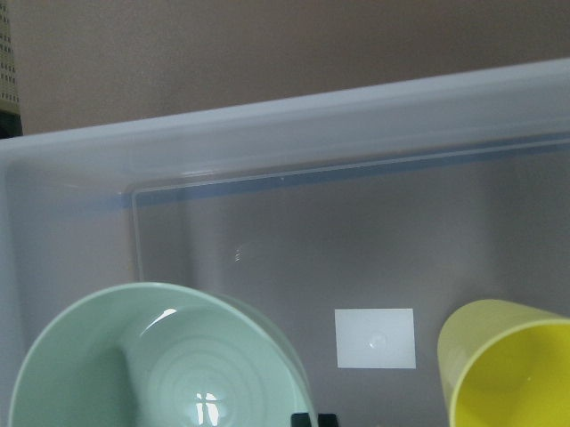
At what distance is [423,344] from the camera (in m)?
0.24

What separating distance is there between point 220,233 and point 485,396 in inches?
7.04

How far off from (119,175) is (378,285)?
0.572ft

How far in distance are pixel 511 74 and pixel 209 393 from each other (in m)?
0.19

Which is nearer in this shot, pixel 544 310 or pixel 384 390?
pixel 544 310

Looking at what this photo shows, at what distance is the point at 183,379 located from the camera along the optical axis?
0.691 feet

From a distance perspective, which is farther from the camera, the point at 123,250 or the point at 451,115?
the point at 123,250

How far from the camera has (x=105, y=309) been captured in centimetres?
18.8

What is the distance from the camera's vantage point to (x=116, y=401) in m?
0.20

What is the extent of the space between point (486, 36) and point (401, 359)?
0.19 meters

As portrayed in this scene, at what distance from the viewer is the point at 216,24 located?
10.01 inches

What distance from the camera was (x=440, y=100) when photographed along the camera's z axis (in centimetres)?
17.0

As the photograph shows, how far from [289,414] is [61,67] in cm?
25.4

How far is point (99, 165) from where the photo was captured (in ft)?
0.83

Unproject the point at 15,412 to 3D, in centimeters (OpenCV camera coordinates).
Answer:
(-11.0, 8.0, 16.8)

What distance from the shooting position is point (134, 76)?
263 millimetres

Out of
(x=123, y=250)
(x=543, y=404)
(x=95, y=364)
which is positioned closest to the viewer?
(x=95, y=364)

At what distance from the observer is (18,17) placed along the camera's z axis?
27.5 centimetres

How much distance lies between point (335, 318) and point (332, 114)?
119mm

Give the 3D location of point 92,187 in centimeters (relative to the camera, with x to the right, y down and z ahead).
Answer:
(-12.5, -1.9, 26.7)

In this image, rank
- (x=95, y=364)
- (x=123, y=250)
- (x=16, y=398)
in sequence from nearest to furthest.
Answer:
(x=16, y=398) < (x=95, y=364) < (x=123, y=250)

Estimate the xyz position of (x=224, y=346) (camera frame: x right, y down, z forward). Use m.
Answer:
(-0.030, 0.066, 0.208)
